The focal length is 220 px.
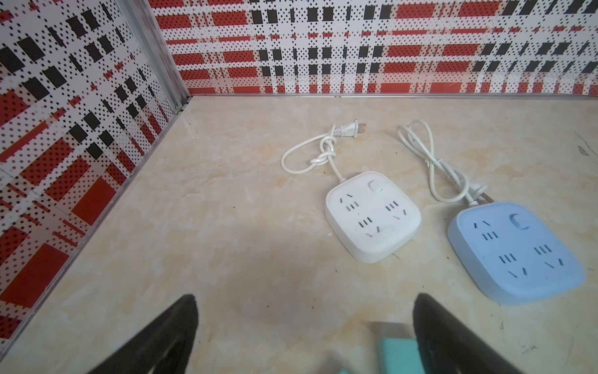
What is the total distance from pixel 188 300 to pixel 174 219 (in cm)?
26.2

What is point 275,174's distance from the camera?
0.36m

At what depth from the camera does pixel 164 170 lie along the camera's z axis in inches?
14.98

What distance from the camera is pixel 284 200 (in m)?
0.33

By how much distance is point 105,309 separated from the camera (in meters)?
0.26

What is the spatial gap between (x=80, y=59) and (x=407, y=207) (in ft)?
1.71

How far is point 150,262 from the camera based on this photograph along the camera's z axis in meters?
0.28

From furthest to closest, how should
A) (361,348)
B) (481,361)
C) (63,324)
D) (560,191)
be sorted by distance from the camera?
(560,191) → (63,324) → (361,348) → (481,361)

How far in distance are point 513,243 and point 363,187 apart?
168mm

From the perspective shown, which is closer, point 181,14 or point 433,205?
point 433,205

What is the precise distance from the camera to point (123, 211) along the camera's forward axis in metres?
0.34

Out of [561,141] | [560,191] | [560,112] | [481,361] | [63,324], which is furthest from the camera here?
[560,112]

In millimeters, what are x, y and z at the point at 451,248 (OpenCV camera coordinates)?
(187, 69, 267)

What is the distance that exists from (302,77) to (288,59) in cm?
4.9

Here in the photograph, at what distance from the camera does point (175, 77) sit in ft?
1.71

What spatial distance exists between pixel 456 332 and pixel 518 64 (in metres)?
0.65

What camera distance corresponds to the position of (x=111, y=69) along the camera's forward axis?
15.68 inches

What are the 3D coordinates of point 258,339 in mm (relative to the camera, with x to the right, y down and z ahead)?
(-41, 142, 227)

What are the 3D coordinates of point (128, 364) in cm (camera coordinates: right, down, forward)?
(-4.7, 4.6, 6.4)

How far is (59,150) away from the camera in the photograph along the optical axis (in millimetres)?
329

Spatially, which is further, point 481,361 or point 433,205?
point 433,205

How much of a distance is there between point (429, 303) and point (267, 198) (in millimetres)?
267

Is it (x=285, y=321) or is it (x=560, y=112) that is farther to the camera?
(x=560, y=112)
